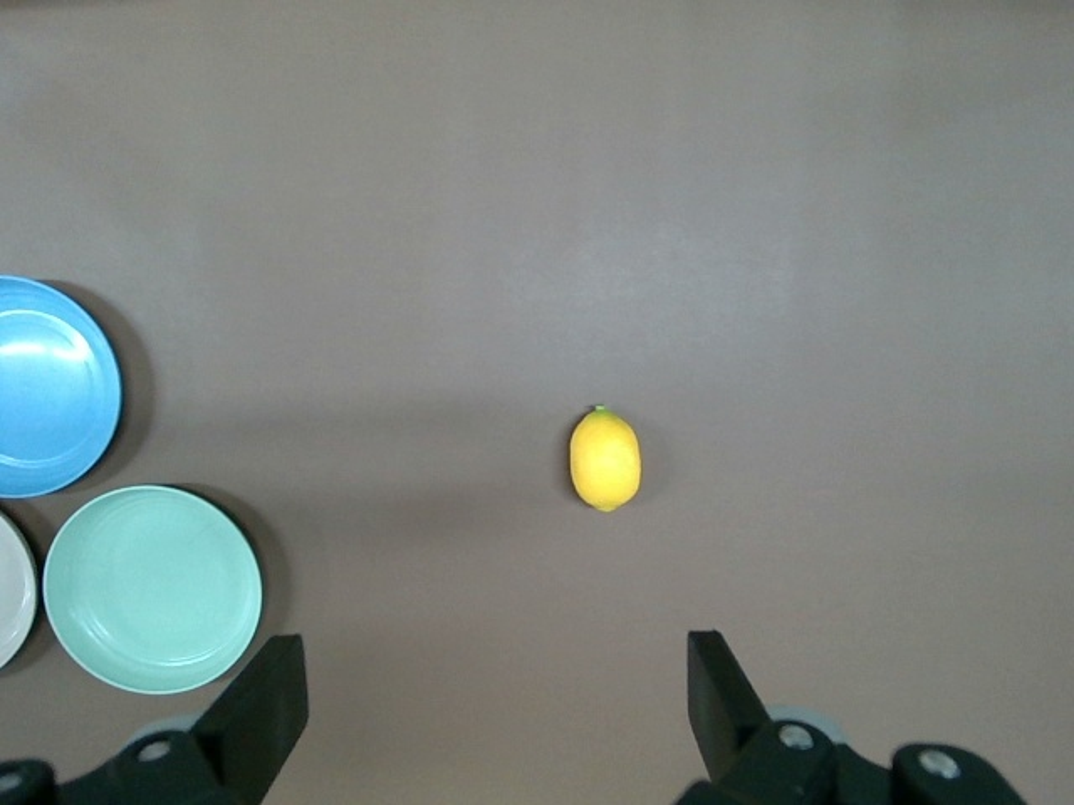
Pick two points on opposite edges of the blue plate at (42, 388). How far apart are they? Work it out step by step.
Actual span ~ 17.7 cm
Edges: (62, 292), (62, 488)
Span in pixels = 488 - 292 = 196 px
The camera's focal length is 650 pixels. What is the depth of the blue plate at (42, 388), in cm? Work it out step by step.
Depth = focal length * actual span / span in pixels = 650 * 17.7 / 196 = 58.7 cm
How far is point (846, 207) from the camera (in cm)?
57.9
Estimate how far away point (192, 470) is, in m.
0.604
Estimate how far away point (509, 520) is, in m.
0.610
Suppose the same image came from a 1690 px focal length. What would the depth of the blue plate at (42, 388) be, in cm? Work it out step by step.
Depth = focal length * actual span / span in pixels = 1690 * 17.7 / 196 = 152.6 cm
